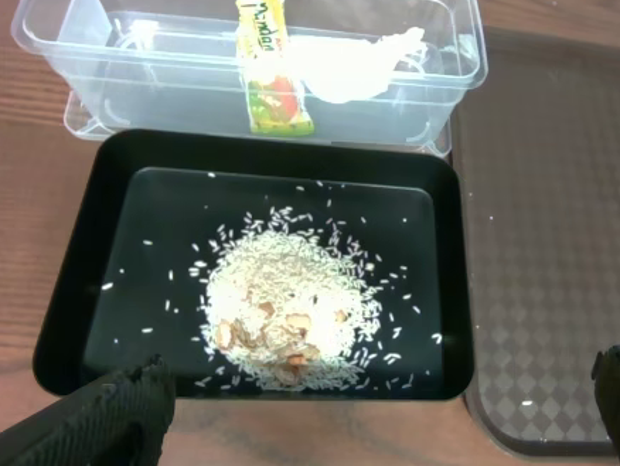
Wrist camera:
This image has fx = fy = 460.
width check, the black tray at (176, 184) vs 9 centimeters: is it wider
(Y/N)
Y
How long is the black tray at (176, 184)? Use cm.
27.7 centimeters
